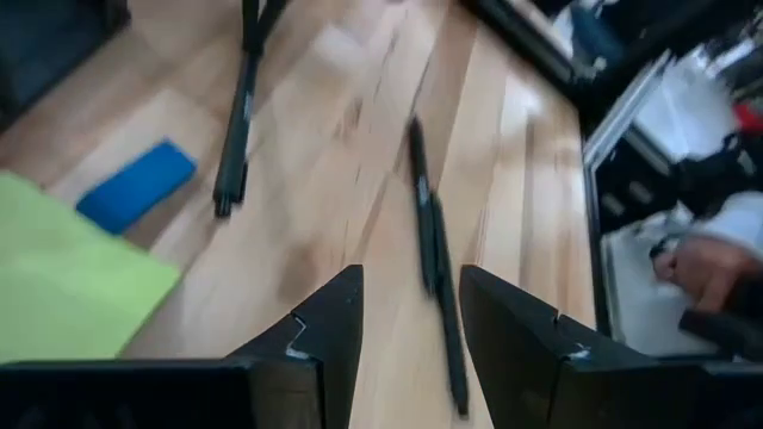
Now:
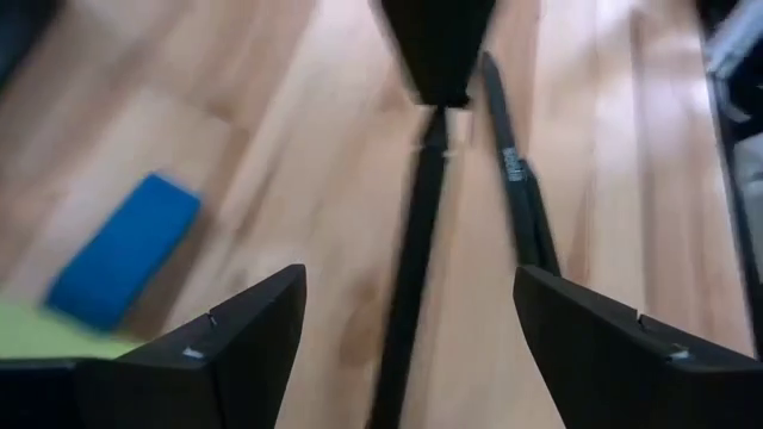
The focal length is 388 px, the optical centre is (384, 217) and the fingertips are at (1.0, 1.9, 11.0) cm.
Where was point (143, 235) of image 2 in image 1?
[153, 179]
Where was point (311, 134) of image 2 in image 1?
[281, 142]
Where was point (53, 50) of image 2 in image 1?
[111, 53]
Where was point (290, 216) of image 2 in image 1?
[258, 189]
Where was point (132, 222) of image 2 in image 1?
[147, 169]
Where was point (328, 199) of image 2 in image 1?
[288, 185]
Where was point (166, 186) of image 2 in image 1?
[174, 152]
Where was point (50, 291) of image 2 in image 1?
[79, 202]
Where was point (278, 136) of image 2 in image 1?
[257, 139]
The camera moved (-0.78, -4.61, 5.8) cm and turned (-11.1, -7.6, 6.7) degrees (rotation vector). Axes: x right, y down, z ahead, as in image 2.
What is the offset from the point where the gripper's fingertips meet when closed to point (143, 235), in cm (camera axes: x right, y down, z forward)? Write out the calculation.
Same point in image 1: (153, 179)
Lens distortion: small
Corrected for the turn = (153, 179) rotated by (11.1, 7.6, -6.7) degrees = (205, 130)
Disparity in y = 130 - 235 = -105 px
Pixels from centre = 130 - 217 = -87 px
Depth = (focal length · move down - pixels from centre · move ahead) / disparity = (388 · (-4.61) - (-87) · 5.8) / (-105) = (-1788.68 - (-504.6)) / (-105) = -1284.08 / (-105) = 12.2 cm
Right of the camera = (x - centre x) · depth / focal length = (143 - 384) · 12.2 / 388 = -7.6 cm
Down from the camera = (y - centre y) · depth / focal length = (235 - 217) · 12.2 / 388 = 0.6 cm
Offset = (right, down, depth) - fingertips = (-7.6, 0.6, 12.2) - (1.0, 1.9, 11.0) = (-8.6, -1.3, 1.2) cm
Would closing now pinch that exact spot? no
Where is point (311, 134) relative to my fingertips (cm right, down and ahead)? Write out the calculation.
Same point in image 1: (281, 142)
Lens distortion: small
Corrected for the turn = (281, 142) rotated by (11.1, 7.6, -6.7) degrees = (318, 74)
Disparity in y = 74 - 134 = -60 px
Pixels from centre = 74 - 217 = -143 px
Depth = (focal length · move down - pixels from centre · move ahead) / disparity = (388 · (-4.61) - (-143) · 5.8) / (-60) = (-1788.68 - (-829.4)) / (-60) = -959.28 / (-60) = 16.0 cm
Right of the camera = (x - centre x) · depth / focal length = (311 - 384) · 16.0 / 388 = -3.0 cm
Down from the camera = (y - centre y) · depth / focal length = (134 - 217) · 16.0 / 388 = -3.4 cm
Offset = (right, down, depth) - fingertips = (-3.0, -3.4, 16.0) - (1.0, 1.9, 11.0) = (-4.0, -5.3, 5.0) cm
Would closing now pinch that exact spot? no
